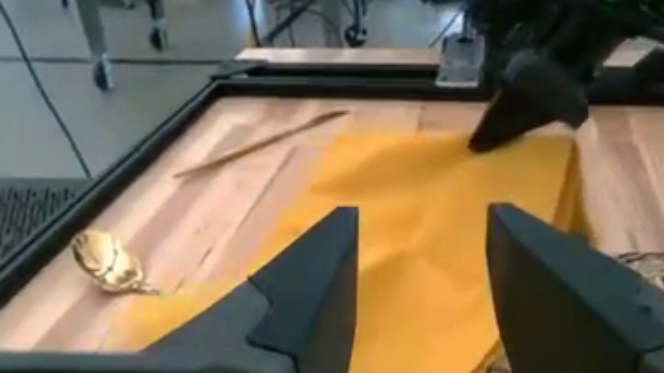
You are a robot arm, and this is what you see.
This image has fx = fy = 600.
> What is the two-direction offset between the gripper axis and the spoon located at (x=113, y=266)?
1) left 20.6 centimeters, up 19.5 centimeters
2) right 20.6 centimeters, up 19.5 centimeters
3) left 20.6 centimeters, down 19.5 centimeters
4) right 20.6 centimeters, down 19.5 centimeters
3
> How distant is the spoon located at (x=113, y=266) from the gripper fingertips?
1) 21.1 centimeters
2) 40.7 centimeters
2
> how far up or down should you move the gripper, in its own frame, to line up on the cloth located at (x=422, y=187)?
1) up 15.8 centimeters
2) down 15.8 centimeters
2
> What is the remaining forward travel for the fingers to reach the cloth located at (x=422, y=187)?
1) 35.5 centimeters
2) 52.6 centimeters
1
